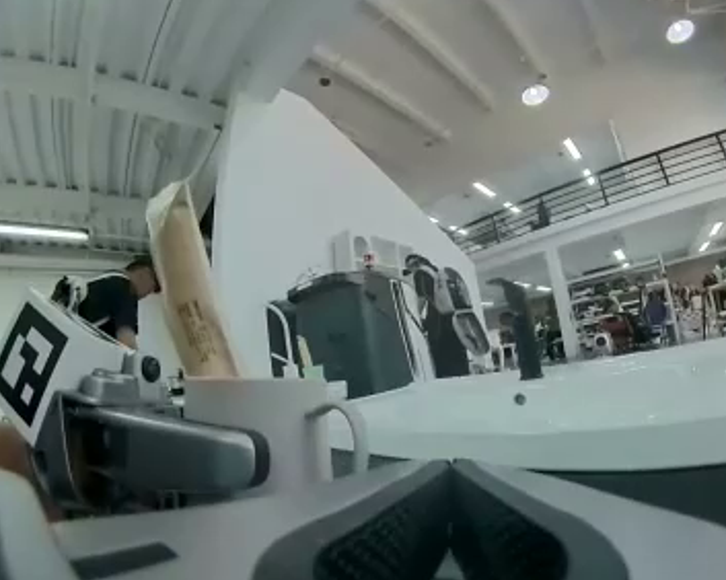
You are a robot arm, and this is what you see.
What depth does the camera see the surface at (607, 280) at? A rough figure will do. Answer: 15 ft
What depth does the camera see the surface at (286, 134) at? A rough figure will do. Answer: 10 ft
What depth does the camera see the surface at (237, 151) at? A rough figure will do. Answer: 6 ft
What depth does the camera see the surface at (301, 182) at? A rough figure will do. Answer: 10 ft
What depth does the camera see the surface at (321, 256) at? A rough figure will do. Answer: 10 ft
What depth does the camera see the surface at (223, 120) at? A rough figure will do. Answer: 8 ft
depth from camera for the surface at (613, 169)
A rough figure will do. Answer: 15 ft
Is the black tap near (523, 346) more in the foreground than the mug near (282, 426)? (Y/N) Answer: N
